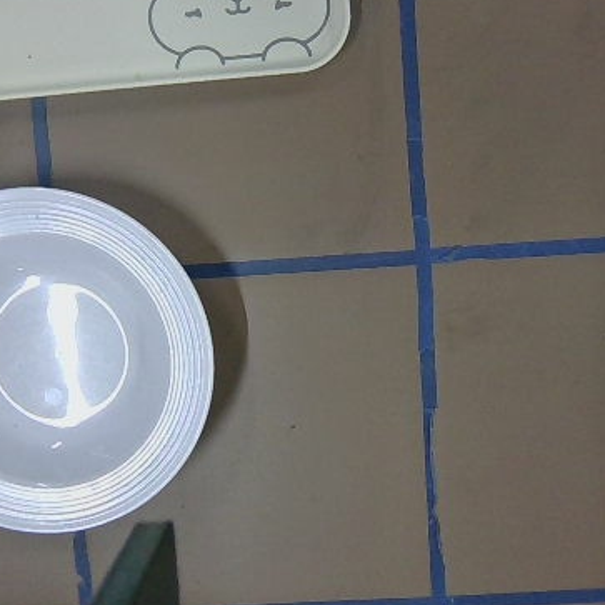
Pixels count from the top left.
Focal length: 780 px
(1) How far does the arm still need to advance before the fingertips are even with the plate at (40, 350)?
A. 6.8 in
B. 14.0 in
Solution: B. 14.0 in
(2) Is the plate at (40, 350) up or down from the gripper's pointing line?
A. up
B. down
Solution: B. down
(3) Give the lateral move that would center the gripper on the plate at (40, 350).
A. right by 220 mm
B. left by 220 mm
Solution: B. left by 220 mm
